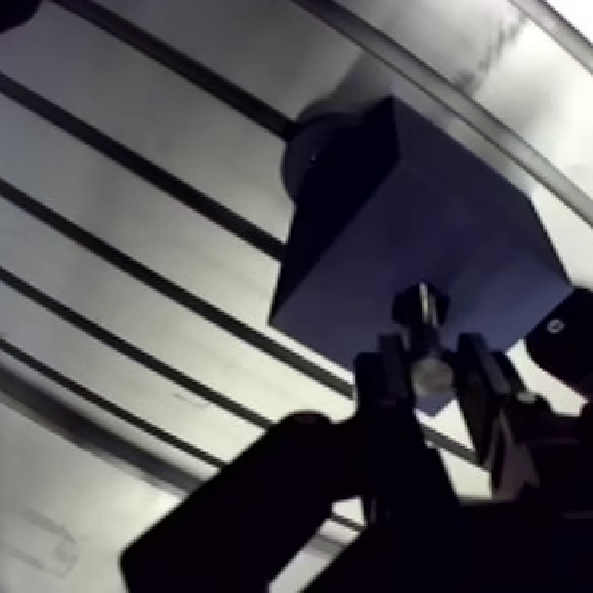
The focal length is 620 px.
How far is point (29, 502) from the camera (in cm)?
39.2
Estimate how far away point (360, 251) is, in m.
0.190
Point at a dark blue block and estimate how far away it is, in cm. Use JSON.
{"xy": [409, 218], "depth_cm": 18.2}
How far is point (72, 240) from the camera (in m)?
0.278
